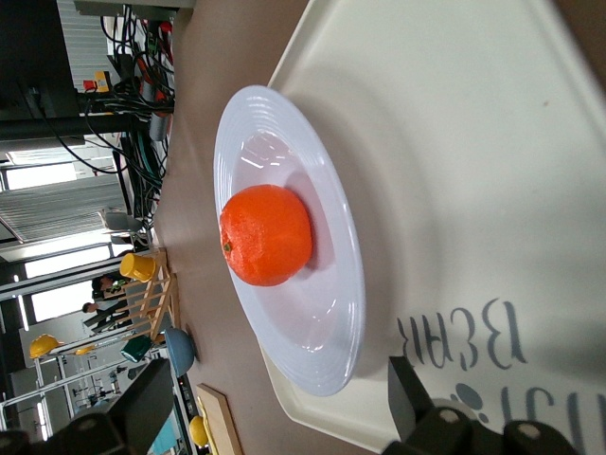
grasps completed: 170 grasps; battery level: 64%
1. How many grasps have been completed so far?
So far, 170 grasps have been completed.
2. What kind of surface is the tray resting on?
It rests on a plain brownish tabletop.
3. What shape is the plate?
Round.
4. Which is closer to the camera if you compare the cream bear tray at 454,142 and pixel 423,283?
The cream bear tray at 454,142
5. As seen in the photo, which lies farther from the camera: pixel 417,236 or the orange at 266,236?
The orange at 266,236
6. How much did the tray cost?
I can't tell the tray's price from a photo.
